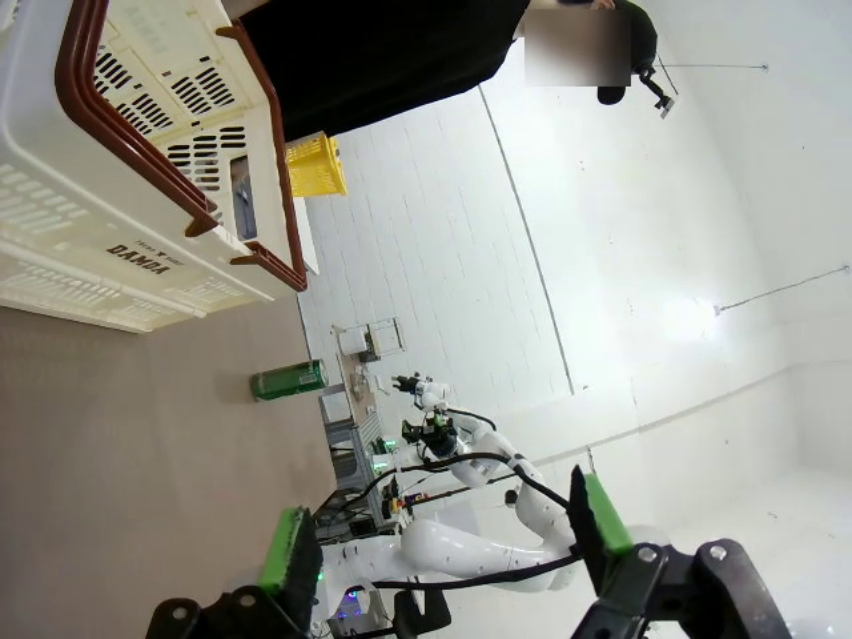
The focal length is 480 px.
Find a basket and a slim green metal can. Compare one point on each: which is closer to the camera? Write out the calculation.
Basket: at (314, 165), depth ≈ 133.1 cm
Slim green metal can: at (300, 378), depth ≈ 78.4 cm
Comparison: 78.4 < 133.1
Closer to the camera: slim green metal can
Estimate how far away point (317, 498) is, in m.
1.008
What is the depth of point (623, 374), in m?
4.078
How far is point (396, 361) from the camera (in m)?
4.316
